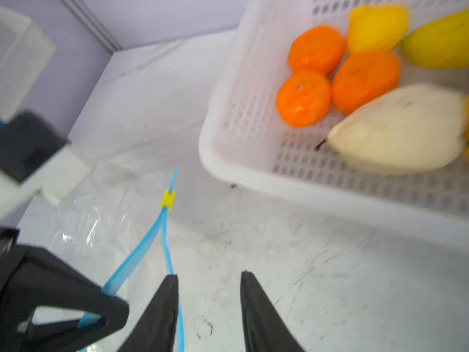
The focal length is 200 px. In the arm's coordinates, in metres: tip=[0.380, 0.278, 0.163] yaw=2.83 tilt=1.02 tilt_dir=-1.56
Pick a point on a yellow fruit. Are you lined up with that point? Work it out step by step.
Yellow fruit: pixel (377, 28)
Going straight down, the gripper lands at: (267, 281)
Gap right in the picture ≈ 0.151 m
Gap up in the picture ≈ 0.212 m
Picture right, in the arm's axes = (cos(yaw), sin(yaw)) = (cos(2.83), sin(2.83)) = (-0.952, 0.307)
Picture up, in the arm's axes = (-sin(yaw), cos(yaw)) = (-0.307, -0.952)
Move = gap right * picture right + gap up * picture up = 0.151 * (-0.952, 0.307) + 0.212 * (-0.307, -0.952) = (-0.209, -0.155) m
New position = tip + move = (0.380, 0.278) + (-0.209, -0.155) = (0.171, 0.123) m
Length of the move = sqrt((-0.209)^2 + (-0.155)^2) = 0.260 m
Lined up (within 0.02 m)? 0.260 >= 0.02, so no
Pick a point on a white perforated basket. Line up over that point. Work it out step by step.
White perforated basket: pixel (244, 141)
Going straight down, the gripper lands at: (267, 281)
Gap right in the picture ≈ 0.005 m (measured parallel to the ground, though from here the point appears left of the landing spot)
Gap up in the picture ≈ 0.129 m
Picture right, in the arm's axes = (cos(yaw), sin(yaw)) = (cos(2.83), sin(2.83)) = (-0.952, 0.307)
Picture up, in the arm's axes = (-sin(yaw), cos(yaw)) = (-0.307, -0.952)
Move = gap right * picture right + gap up * picture up = 0.005 * (-0.952, 0.307) + 0.129 * (-0.307, -0.952) = (-0.044, -0.121) m
New position = tip + move = (0.380, 0.278) + (-0.044, -0.121) = (0.336, 0.157) m
Length of the move = sqrt((-0.044)^2 + (-0.121)^2) = 0.129 m
Lined up before moving (within 0.02 m)? 0.129 >= 0.02, so no
